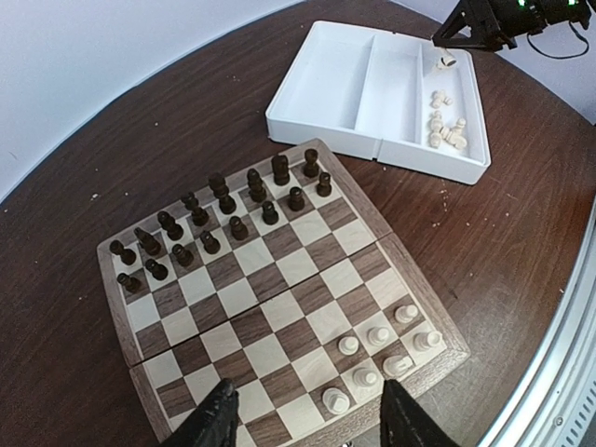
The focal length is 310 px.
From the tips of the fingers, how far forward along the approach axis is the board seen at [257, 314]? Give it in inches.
5.9 inches
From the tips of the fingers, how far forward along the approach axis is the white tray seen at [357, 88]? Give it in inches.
16.3 inches
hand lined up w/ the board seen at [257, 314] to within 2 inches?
Nope
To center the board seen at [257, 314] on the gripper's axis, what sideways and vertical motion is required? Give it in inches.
1.8 inches left, then 3.5 inches down
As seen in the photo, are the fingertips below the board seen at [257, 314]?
Yep
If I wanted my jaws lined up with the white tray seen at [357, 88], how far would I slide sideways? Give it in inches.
2.7 inches right
